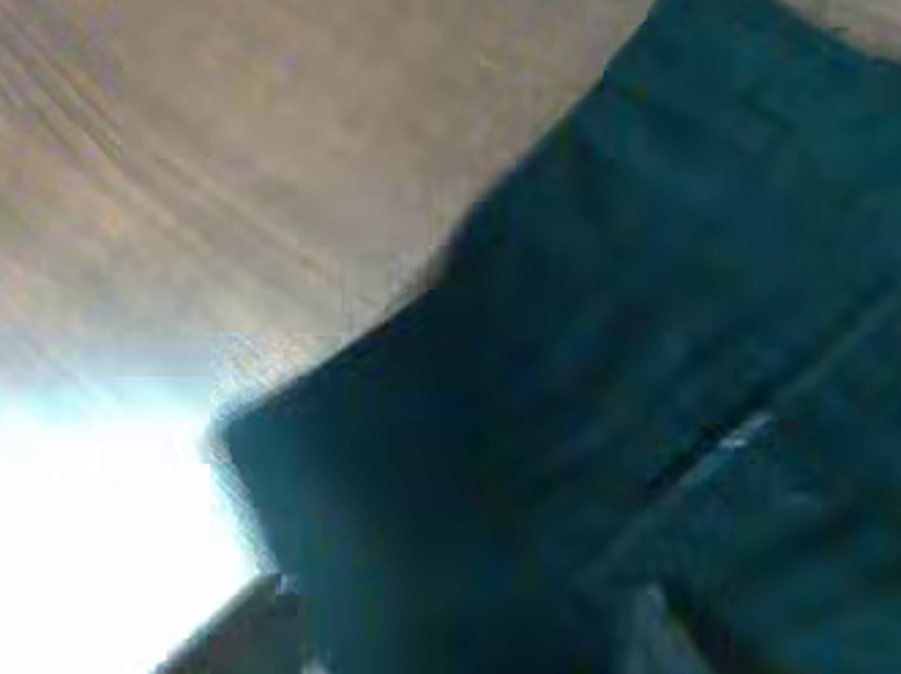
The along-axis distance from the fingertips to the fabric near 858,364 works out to 5.9 in.
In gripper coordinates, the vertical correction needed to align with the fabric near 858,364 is 2.0 in down.
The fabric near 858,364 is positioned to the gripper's right.
